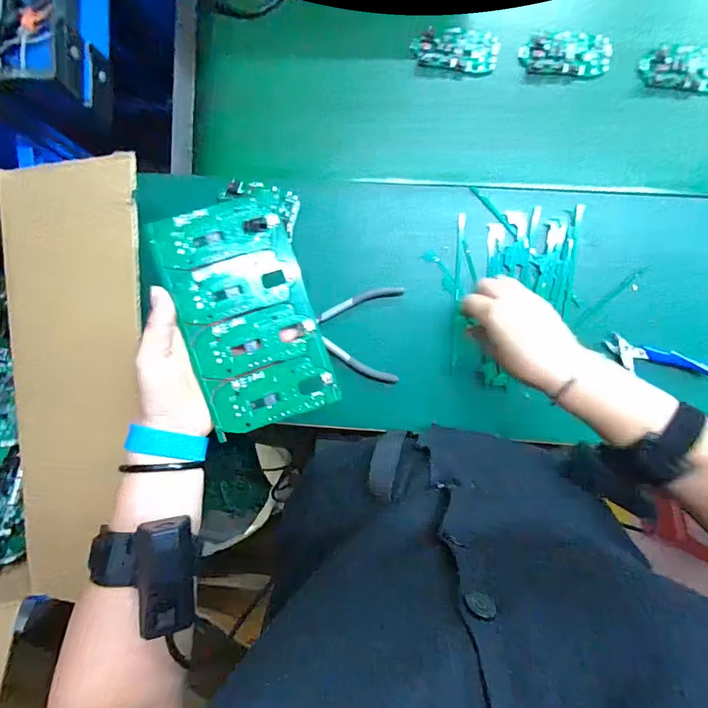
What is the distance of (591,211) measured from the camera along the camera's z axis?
0.460 m

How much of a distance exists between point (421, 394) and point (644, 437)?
0.257 metres

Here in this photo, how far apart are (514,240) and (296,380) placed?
0.309 metres

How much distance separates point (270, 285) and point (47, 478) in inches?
15.71

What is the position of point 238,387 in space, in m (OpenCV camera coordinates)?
(-0.098, 0.028, 0.340)

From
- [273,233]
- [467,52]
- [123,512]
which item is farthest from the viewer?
[467,52]

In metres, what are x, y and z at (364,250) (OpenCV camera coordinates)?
(0.012, -0.126, 0.492)

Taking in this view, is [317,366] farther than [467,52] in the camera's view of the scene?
No

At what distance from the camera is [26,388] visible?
468 mm

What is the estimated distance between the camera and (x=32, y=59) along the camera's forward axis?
18.69 inches

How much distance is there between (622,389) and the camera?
1.063ft

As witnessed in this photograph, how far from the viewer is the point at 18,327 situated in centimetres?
45.9

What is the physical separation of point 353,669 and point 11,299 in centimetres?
52.1

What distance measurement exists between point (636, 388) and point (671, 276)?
292mm

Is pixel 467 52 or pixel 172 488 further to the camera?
pixel 467 52

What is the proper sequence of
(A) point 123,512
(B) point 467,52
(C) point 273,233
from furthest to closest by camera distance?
(B) point 467,52 > (C) point 273,233 > (A) point 123,512

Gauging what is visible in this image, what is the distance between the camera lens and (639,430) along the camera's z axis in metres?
0.303

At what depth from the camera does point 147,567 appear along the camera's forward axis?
252 mm

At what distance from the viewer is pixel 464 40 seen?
462mm

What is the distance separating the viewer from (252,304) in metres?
0.343

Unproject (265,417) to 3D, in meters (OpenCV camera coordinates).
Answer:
(-0.075, 0.054, 0.343)

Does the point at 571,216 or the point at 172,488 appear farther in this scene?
the point at 571,216
